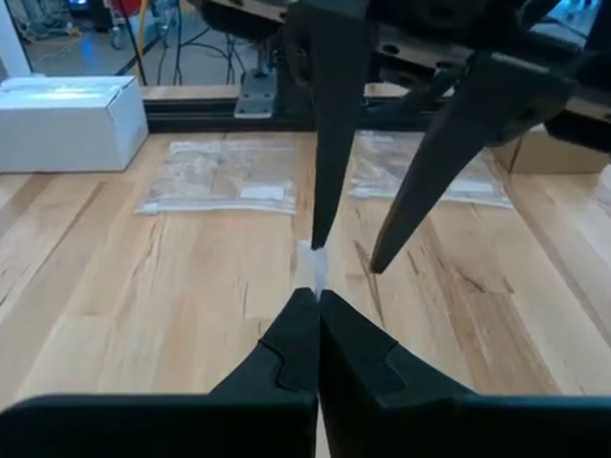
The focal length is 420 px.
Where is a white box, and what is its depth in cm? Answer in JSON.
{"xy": [60, 124], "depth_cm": 45.5}
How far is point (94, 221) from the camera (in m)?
0.418
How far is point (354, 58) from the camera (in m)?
0.134
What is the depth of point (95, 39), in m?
3.581
